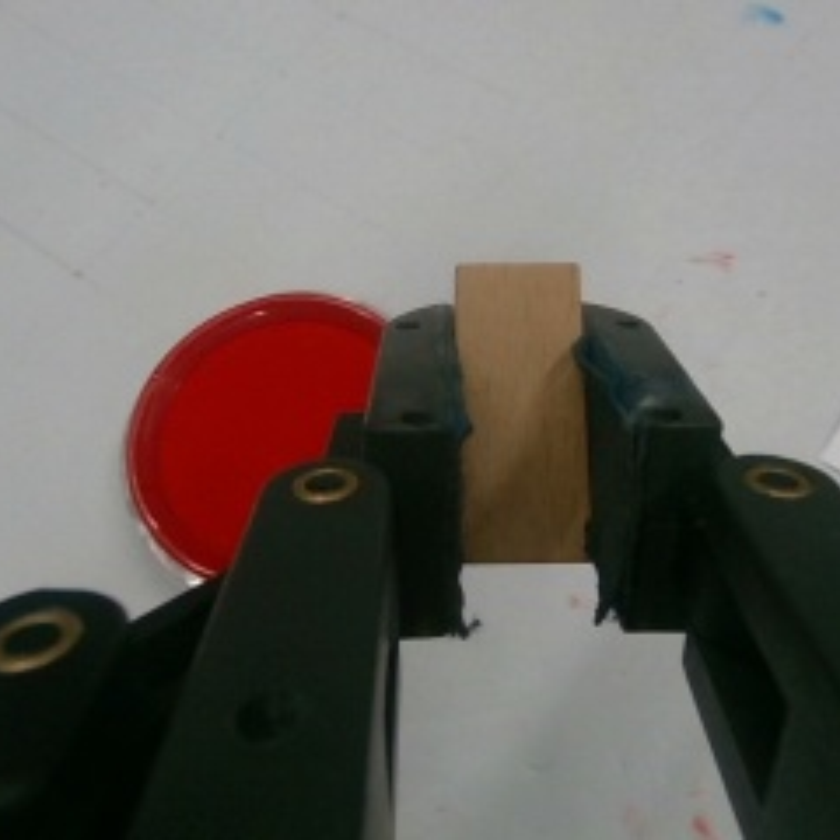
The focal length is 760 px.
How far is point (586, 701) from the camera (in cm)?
16.8
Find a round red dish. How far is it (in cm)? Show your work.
Pixel: (253, 386)
Edge pixels: (145, 522), (335, 297)
Size in pixels = √((335 − 145)² + (522 − 297)²) = 294 px
True size ≈ 7.0 cm
Distance = focal length × true size ÷ size in pixels = 760 × 7.0 ÷ 294 = 18.1 cm
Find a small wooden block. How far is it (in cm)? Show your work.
Pixel: (526, 488)
Edge pixels: (517, 262), (527, 560)
Size in pixels = √((527 − 517)² + (560 − 262)²) = 298 px
True size ≈ 4.1 cm
Distance = focal length × true size ÷ size in pixels = 760 × 4.1 ÷ 298 = 10.5 cm
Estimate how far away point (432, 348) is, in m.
0.100
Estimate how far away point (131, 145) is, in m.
0.230
